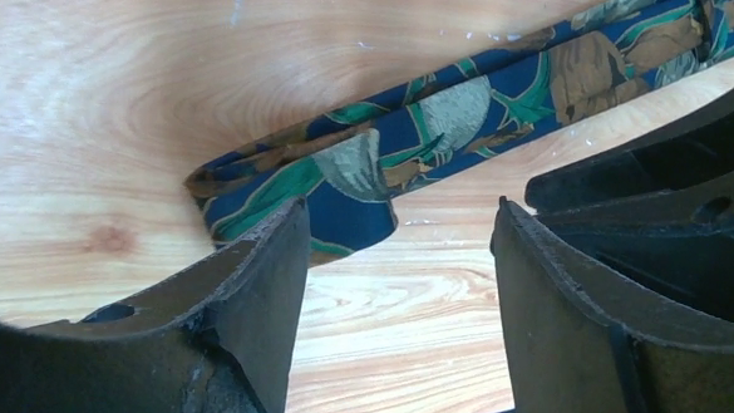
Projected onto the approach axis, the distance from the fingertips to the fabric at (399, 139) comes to 0.070 m.
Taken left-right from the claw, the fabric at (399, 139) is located 0.002 m left.
